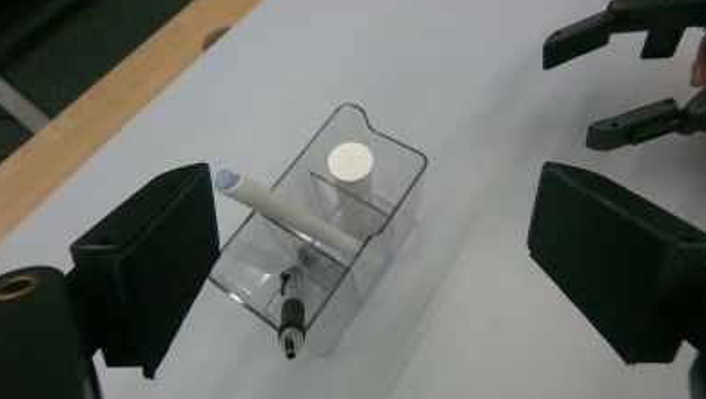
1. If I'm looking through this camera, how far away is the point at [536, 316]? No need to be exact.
27 centimeters.
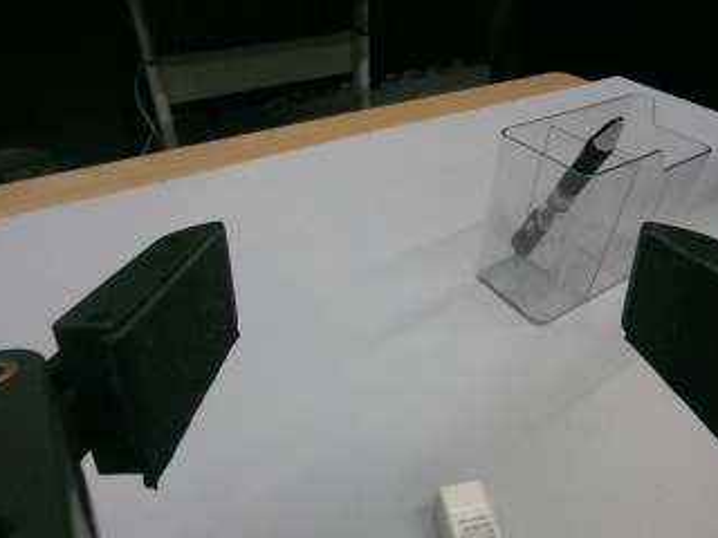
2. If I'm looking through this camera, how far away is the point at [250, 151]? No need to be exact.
51 centimeters.
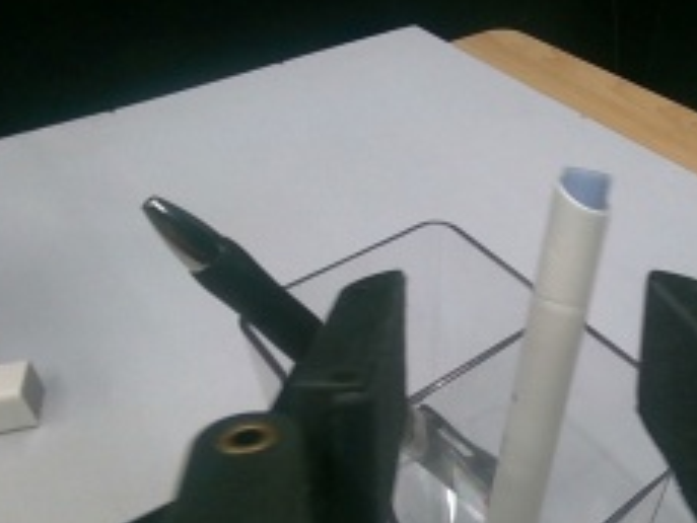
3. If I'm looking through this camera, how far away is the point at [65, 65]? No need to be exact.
52 centimeters.
